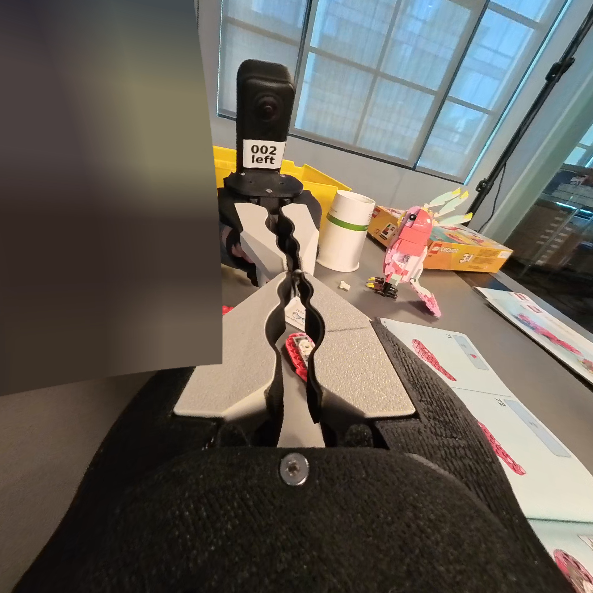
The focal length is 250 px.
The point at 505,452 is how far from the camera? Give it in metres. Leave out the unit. 0.195
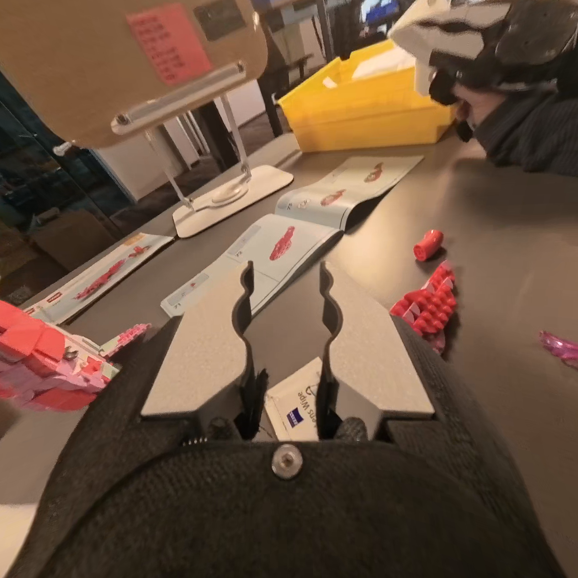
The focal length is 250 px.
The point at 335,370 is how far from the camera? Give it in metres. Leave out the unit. 0.073
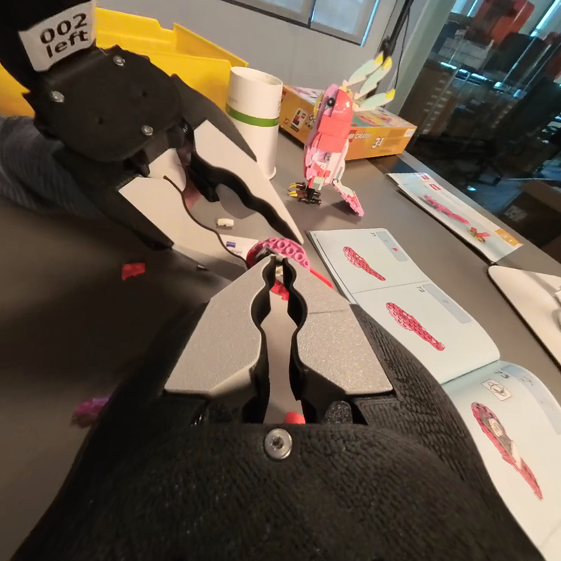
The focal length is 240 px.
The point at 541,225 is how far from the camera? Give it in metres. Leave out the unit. 2.089
